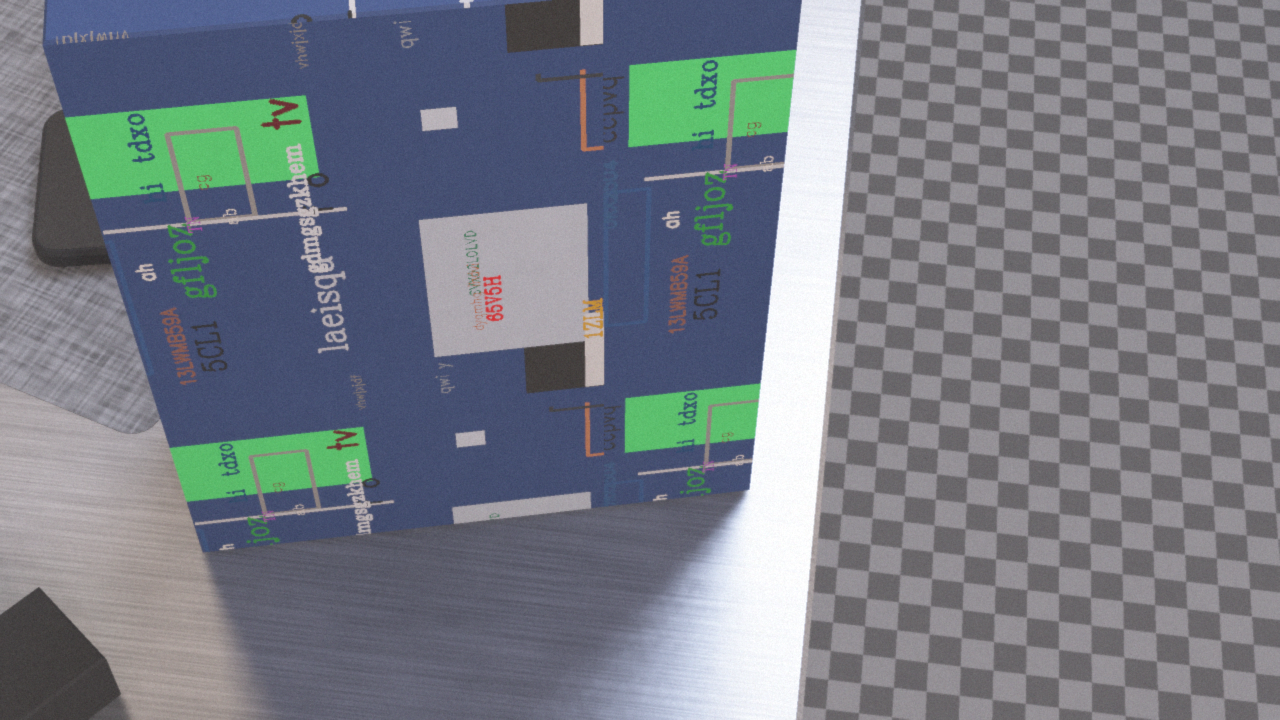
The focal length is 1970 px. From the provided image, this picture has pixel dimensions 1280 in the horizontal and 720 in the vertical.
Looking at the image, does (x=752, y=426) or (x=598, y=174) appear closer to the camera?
(x=598, y=174)

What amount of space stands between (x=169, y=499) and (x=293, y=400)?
8.9 cm

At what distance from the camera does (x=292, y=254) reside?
1.617 feet

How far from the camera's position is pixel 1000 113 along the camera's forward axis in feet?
5.235

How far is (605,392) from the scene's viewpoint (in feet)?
1.835

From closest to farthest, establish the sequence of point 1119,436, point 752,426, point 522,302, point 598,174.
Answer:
1. point 598,174
2. point 522,302
3. point 752,426
4. point 1119,436

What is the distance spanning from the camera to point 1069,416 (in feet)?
4.646

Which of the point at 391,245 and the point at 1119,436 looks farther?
the point at 1119,436

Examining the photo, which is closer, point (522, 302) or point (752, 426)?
point (522, 302)

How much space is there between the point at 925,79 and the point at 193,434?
3.796 ft

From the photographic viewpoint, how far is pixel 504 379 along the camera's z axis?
21.55 inches

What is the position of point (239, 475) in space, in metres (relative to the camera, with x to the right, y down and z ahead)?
(-0.115, 0.033, 0.566)

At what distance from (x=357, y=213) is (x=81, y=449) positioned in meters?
0.183

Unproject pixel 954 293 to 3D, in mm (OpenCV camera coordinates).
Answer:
(237, -50, 1483)

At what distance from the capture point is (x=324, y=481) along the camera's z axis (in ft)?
1.885

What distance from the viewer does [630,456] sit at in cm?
58.7

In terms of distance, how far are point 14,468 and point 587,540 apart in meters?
0.181

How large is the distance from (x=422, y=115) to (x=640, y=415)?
0.466ft

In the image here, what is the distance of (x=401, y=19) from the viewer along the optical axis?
1.428ft

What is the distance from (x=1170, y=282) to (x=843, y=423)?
0.289 metres

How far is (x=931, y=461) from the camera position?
1.391m

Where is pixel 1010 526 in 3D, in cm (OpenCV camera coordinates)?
(25.6, 11.5, 136.0)

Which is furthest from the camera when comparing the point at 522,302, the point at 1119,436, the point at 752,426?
the point at 1119,436
